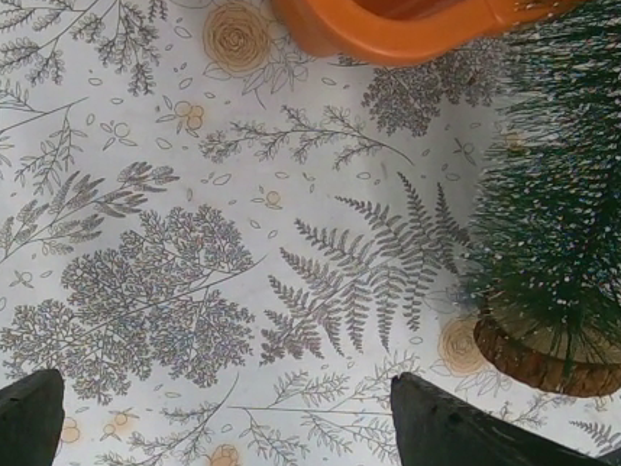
(1) Compute the distance along the gripper's forward axis from the finger tips to the orange tray at <381, 22>.
Solution: 15.4 cm
(2) what sideways move puts the gripper in line with the orange tray at <381, 22>?
Solution: right by 6.2 cm
